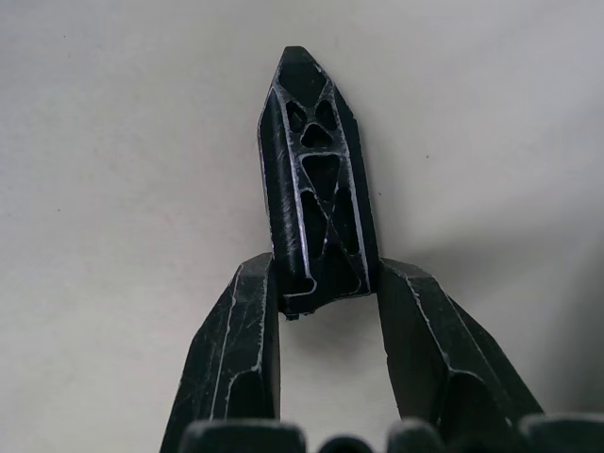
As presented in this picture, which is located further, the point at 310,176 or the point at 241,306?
the point at 310,176

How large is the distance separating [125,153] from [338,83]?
64 millimetres

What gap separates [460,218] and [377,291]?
31 millimetres

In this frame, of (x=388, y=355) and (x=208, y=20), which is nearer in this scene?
(x=388, y=355)

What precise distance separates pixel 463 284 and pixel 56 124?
12.4 centimetres

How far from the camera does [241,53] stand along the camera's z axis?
0.350 ft

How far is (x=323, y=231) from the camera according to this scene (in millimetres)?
90

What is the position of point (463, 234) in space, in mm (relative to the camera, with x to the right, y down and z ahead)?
(44, 2, 102)

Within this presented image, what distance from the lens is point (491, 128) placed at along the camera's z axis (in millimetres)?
106

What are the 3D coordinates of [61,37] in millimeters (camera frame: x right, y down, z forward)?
(-72, -56, 109)

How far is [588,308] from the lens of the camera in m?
0.101

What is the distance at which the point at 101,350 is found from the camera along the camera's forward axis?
0.342 feet

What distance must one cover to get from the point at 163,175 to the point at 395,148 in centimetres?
6.5

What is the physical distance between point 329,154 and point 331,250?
0.92 inches

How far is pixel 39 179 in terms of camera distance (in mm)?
105

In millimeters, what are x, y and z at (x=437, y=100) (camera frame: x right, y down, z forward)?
(38, -36, 106)

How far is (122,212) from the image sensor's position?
0.104 meters

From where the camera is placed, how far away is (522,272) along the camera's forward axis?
0.334 feet

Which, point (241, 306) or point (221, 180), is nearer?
point (241, 306)

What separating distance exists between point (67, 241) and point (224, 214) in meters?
0.045

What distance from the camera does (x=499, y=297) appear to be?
0.101 metres
